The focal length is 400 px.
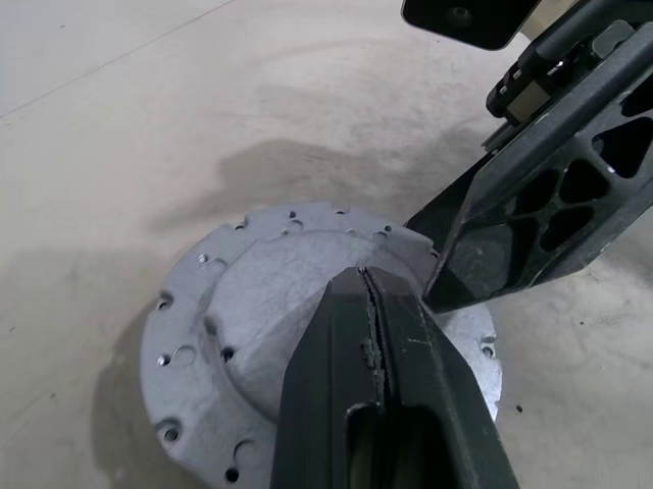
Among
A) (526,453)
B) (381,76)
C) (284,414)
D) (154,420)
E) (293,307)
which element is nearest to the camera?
(284,414)

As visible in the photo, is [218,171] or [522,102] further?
[218,171]

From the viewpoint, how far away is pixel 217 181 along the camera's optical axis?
0.19 meters

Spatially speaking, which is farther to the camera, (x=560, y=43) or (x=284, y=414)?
(x=560, y=43)

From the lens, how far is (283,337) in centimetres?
9.5

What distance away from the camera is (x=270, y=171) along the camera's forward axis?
0.648 feet

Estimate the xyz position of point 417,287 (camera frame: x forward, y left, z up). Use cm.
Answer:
(10.9, -2.5, -1.1)

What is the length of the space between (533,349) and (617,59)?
109 millimetres

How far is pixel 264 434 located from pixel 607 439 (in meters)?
0.12

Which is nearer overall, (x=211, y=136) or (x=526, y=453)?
(x=526, y=453)

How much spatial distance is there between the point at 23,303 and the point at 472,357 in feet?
0.50

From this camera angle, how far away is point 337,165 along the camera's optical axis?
0.20 metres

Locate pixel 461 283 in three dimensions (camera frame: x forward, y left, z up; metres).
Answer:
(0.083, -0.028, -0.008)

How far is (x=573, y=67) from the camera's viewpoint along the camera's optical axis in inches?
4.08

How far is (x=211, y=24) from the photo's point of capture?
11.54 inches

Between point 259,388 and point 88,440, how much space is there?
0.217 feet

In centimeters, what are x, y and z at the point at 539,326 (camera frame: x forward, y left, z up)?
(15.7, -8.4, -3.2)

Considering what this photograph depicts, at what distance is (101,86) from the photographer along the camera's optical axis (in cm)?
23.1

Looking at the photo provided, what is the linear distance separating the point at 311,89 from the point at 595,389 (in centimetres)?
21.3

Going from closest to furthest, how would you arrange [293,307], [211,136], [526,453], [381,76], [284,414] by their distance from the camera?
[284,414]
[293,307]
[526,453]
[211,136]
[381,76]

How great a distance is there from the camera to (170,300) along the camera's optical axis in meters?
0.10

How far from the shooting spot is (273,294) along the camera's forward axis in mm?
103

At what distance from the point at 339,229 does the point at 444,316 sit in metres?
0.04
